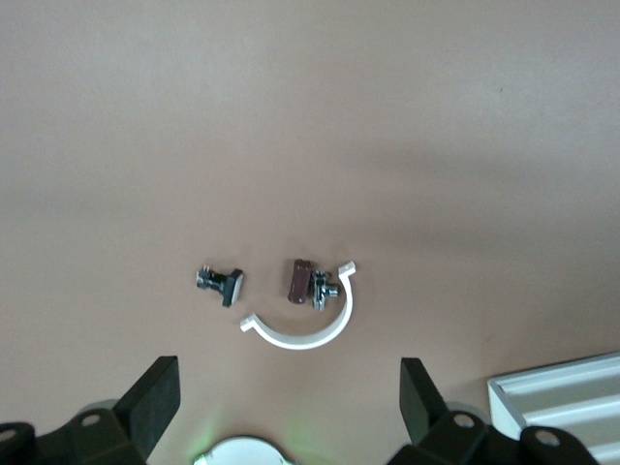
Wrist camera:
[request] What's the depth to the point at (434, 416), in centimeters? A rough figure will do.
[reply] 11 centimeters.
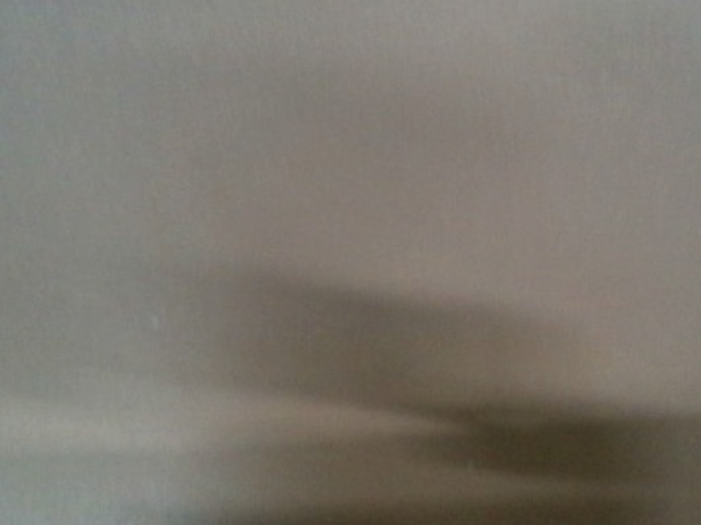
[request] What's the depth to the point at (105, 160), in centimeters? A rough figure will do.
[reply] 20 centimeters.
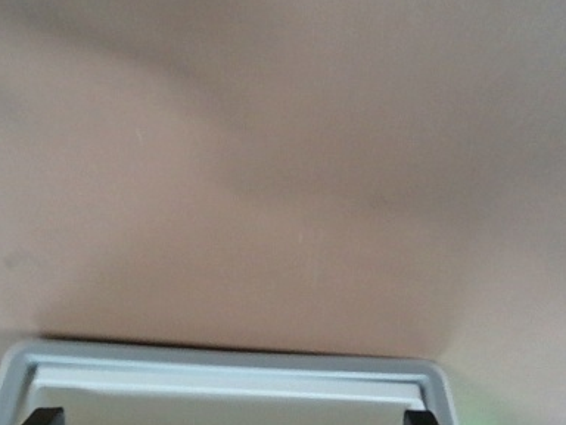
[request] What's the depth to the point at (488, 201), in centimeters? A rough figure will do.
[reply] 27 centimeters.
